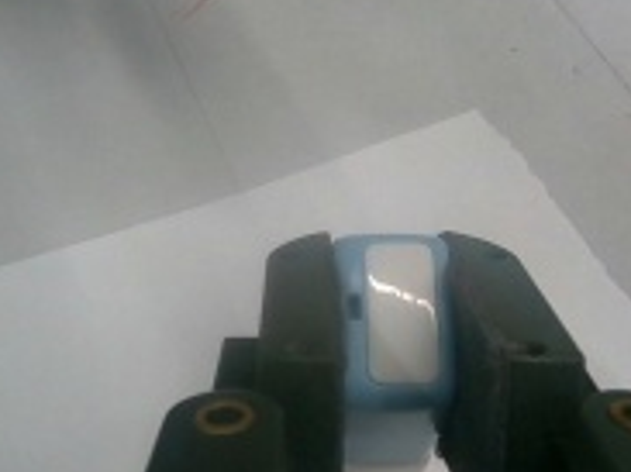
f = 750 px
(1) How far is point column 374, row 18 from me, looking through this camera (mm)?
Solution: 181 mm
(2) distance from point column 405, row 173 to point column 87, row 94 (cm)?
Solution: 7 cm
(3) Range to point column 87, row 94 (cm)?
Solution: 17 cm
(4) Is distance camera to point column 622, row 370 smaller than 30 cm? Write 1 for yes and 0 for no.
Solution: 1
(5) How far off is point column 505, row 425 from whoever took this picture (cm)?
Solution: 7 cm
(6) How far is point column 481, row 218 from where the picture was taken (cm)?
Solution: 15 cm
